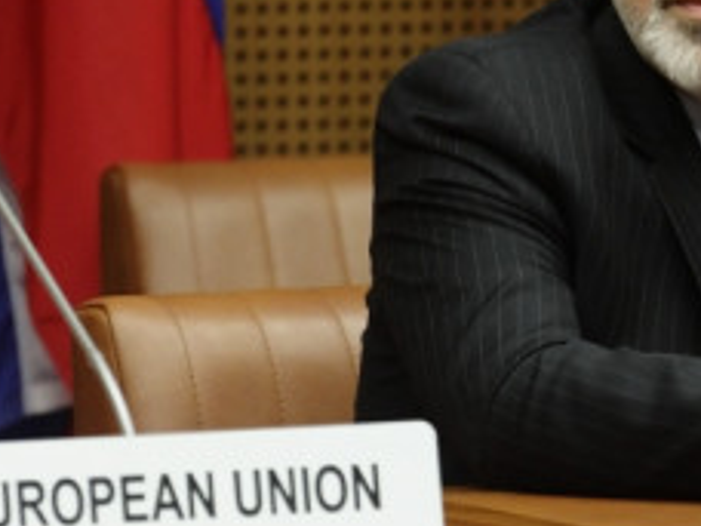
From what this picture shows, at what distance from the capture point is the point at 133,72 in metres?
8.83

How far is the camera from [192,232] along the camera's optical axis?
803cm

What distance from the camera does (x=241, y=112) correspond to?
1065cm

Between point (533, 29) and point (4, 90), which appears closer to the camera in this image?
point (533, 29)

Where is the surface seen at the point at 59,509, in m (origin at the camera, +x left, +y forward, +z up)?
(0.17, 3.79, -0.15)

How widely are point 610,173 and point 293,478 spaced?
2.10 meters

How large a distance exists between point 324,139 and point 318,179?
2540 mm

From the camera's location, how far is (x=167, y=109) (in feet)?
29.1

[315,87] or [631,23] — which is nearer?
[631,23]

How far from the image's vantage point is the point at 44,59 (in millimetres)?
8905

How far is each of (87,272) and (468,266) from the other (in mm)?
3064

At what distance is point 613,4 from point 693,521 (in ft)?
5.28

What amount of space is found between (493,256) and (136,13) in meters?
3.09

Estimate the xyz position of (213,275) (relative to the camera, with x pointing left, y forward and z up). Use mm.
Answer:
(174, 8042, -16)

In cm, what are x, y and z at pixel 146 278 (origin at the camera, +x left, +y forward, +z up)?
(26, 798, -2)

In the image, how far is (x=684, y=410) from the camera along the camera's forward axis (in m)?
5.26

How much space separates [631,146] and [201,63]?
3.01 metres

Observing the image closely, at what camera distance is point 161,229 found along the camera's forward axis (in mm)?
8010

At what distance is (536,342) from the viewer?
18.2ft

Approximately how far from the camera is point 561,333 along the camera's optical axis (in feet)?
18.3

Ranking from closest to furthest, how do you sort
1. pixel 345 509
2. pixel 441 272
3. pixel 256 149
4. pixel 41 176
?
1. pixel 345 509
2. pixel 441 272
3. pixel 41 176
4. pixel 256 149

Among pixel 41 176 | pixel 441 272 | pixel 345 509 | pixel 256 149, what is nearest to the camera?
pixel 345 509
